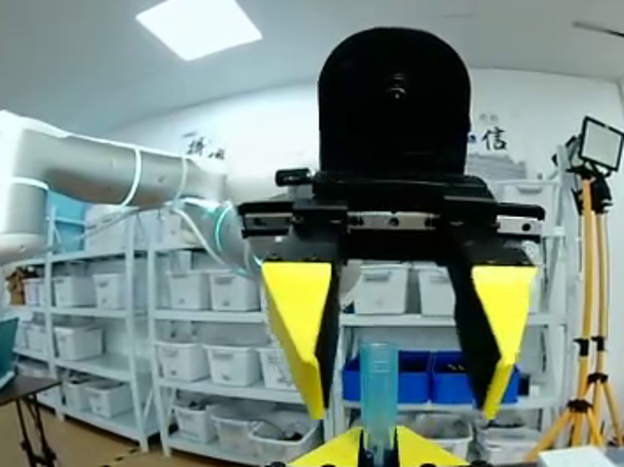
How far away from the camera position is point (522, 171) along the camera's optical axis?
2063mm

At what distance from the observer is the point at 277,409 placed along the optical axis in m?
2.056

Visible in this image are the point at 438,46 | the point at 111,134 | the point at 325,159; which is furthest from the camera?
the point at 111,134

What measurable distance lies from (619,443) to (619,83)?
8.311 ft

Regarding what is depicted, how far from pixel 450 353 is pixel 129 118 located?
3337mm

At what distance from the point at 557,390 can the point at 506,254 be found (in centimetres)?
185.7

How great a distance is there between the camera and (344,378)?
1685 millimetres

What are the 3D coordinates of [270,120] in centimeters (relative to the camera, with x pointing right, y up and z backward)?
(-32.9, 84.7, -270.3)

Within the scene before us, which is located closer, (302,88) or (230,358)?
(230,358)

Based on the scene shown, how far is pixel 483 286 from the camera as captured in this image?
11.2 cm

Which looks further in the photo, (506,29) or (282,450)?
(506,29)

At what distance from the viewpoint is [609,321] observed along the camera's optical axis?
68.38 inches

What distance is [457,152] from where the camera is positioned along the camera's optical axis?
167mm

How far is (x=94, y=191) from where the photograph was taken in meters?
0.495

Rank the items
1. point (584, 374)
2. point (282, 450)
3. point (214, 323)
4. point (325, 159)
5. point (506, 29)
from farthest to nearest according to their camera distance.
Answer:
1. point (214, 323)
2. point (506, 29)
3. point (282, 450)
4. point (584, 374)
5. point (325, 159)

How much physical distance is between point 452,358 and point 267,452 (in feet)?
3.757

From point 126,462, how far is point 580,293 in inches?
110.42

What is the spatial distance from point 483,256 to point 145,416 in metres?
2.687

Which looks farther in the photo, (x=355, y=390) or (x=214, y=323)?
(x=214, y=323)

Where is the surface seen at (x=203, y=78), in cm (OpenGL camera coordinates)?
(-86.3, 120.2, -261.2)

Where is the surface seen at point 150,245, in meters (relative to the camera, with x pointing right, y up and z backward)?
(-1.036, -0.043, -2.227)

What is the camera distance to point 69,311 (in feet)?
7.949

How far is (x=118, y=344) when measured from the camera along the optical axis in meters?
2.817
